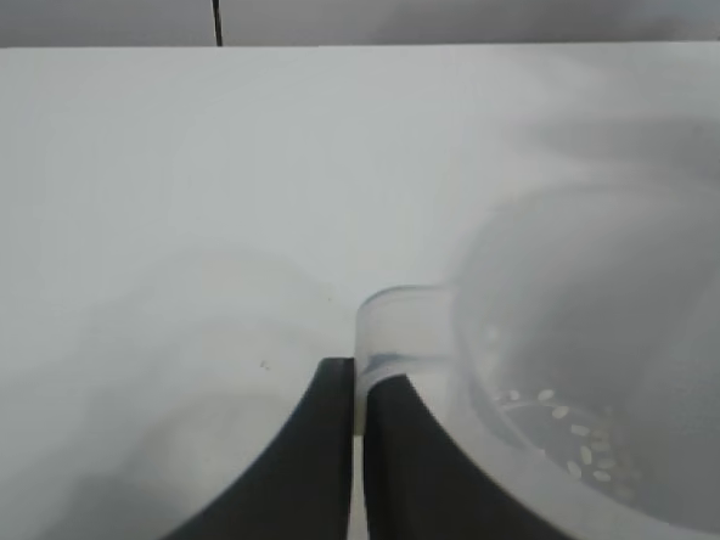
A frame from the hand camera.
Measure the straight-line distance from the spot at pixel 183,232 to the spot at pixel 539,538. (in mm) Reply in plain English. The 3D distance between the spot at pixel 183,232 and the spot at pixel 539,538 comes to 219 mm.
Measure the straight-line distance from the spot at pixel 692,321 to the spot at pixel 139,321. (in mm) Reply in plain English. The 3D distance between the spot at pixel 692,321 and the spot at pixel 139,321 comes to 210 mm.
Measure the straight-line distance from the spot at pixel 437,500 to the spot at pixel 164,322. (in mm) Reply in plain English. The 3D distance between the spot at pixel 437,500 and the spot at pixel 164,322 comes to 176 mm.
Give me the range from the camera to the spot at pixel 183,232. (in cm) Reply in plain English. In camera coordinates, the spot at pixel 183,232 has a depth of 26.0 cm.
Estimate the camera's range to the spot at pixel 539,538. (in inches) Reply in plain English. The distance between the lens and the spot at pixel 539,538 is 2.5 in.
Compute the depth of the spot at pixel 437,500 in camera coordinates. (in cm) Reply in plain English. The spot at pixel 437,500 lies at roughly 7.3 cm from the camera.
